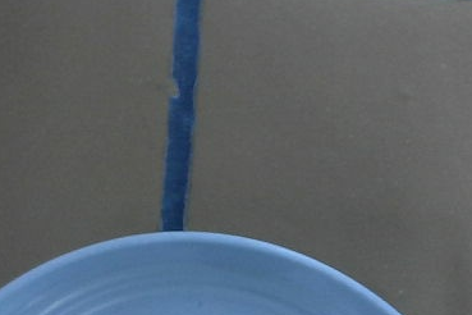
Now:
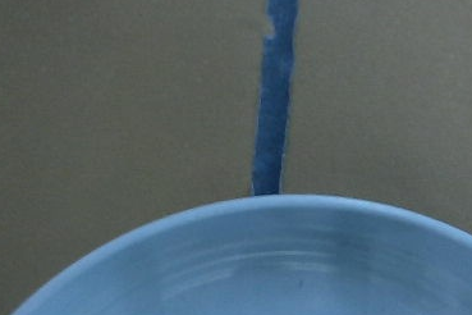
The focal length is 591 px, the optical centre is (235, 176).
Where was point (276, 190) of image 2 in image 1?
[181, 224]
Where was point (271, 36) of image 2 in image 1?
[176, 96]
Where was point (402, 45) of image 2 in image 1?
[286, 101]
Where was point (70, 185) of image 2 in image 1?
[11, 223]
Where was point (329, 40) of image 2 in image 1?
[224, 98]
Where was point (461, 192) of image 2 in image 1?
[337, 224]
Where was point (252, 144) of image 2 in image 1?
[161, 186]
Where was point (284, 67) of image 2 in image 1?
[187, 121]
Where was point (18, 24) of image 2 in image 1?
out of view
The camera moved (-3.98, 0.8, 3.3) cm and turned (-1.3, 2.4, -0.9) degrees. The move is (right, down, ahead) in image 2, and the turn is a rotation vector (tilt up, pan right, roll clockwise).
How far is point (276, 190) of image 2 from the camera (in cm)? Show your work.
In image 1: (181, 224)
Lens distortion: small
Corrected for the turn = (181, 224) rotated by (1.3, -2.4, 0.9) degrees = (155, 210)
Parallax in x = 155 - 276 = -121 px
Pixels from centre = 155 - 235 = -80 px
Depth = (focal length * move right - pixels from centre * move ahead) / parallax = (591 * (-3.98) - (-80) * 3.3) / (-121) = (-2352.18 - (-264)) / (-121) = -2088.18 / (-121) = 17.3 cm
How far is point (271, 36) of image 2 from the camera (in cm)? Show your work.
In image 1: (176, 96)
Lens distortion: small
Corrected for the turn = (176, 96) rotated by (1.3, -2.4, 0.9) degrees = (152, 81)
Parallax in x = 152 - 271 = -119 px
Pixels from centre = 152 - 235 = -83 px
Depth = (focal length * move right - pixels from centre * move ahead) / parallax = (591 * (-3.98) - (-83) * 3.3) / (-119) = (-2352.18 - (-273.9)) / (-119) = -2078.28 / (-119) = 17.5 cm
